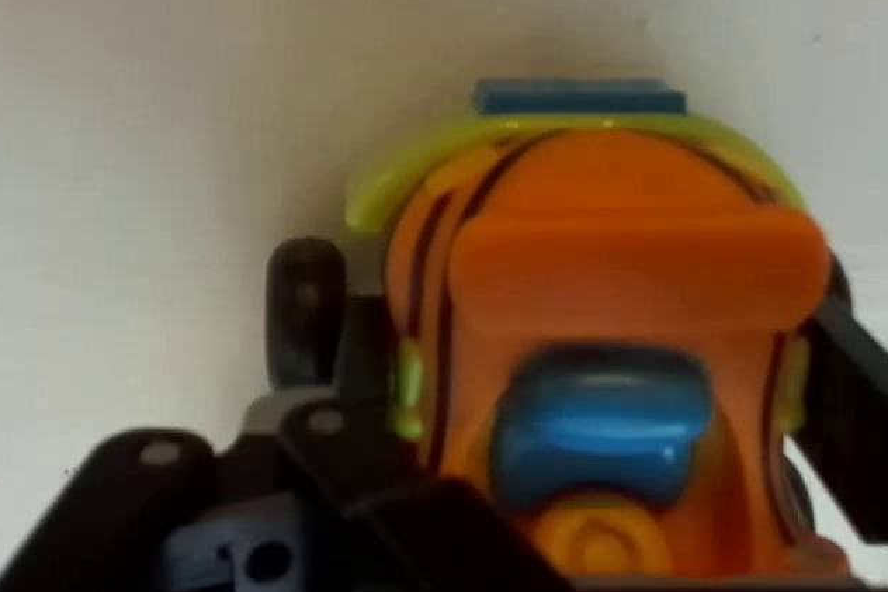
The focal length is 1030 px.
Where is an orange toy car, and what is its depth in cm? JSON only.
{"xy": [573, 345], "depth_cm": 13.7}
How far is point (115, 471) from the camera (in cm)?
11.1
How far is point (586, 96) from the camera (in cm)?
15.9
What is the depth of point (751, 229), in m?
0.132
